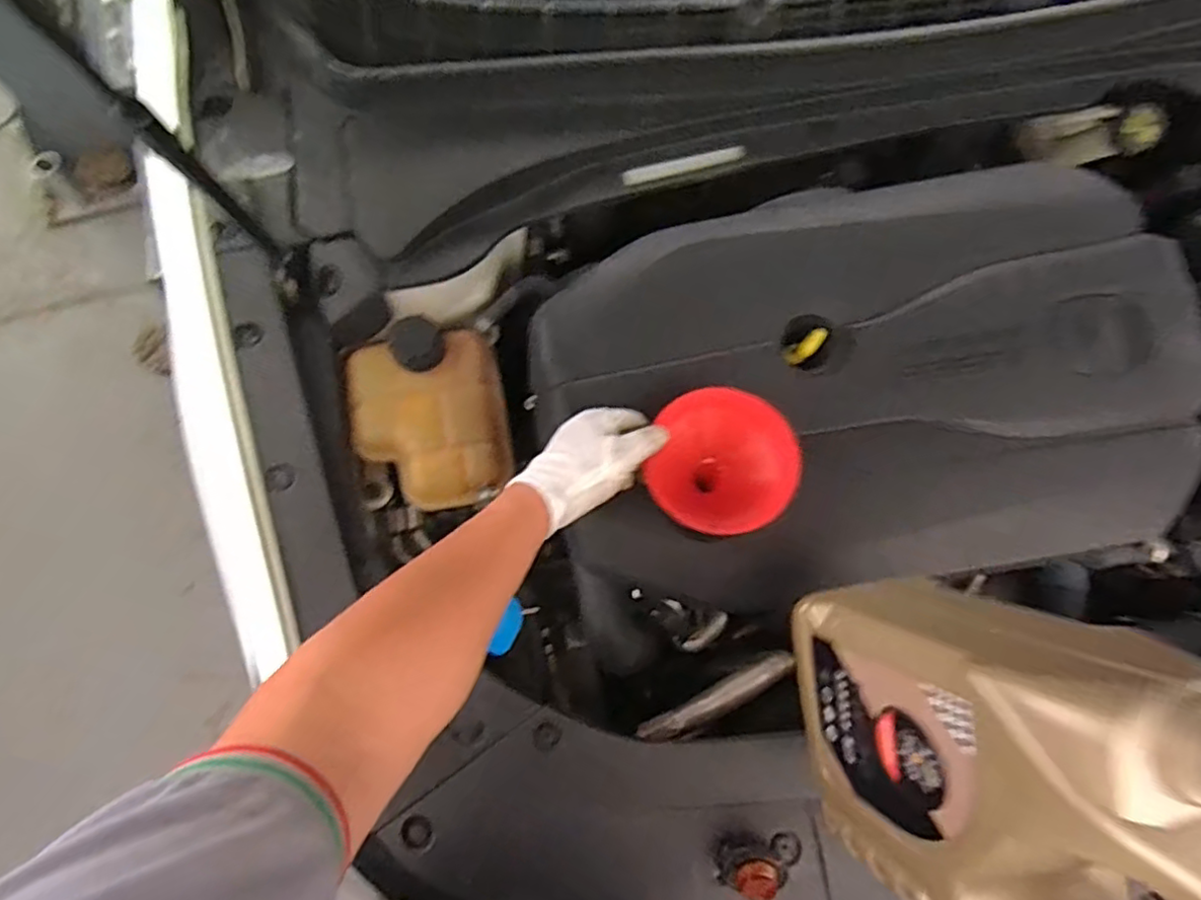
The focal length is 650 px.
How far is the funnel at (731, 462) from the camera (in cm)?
59.8
